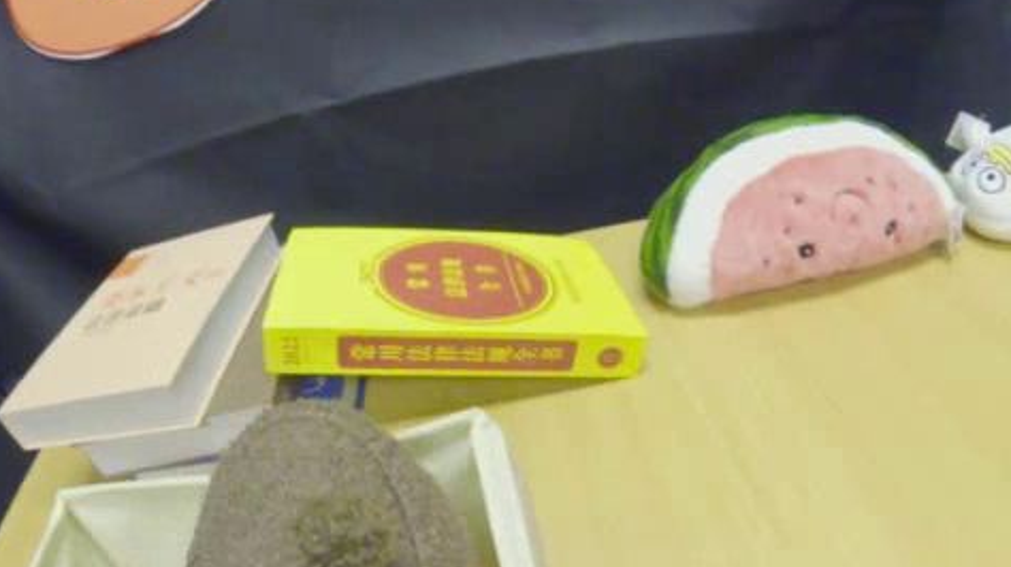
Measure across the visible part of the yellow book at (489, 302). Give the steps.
True span ≈ 26.8 cm
Edges: (269, 302), (632, 302)
Apparent span = 632 - 269 = 363 px
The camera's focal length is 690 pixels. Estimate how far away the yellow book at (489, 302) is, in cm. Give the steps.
Depth = focal length · true span / apparent span = 690 · 26.8 / 363 = 50.9 cm
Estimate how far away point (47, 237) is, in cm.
75.0
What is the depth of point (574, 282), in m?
0.535
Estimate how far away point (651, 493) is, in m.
0.395
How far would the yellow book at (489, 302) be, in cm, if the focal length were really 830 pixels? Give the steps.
Depth = focal length · true span / apparent span = 830 · 26.8 / 363 = 61.3 cm
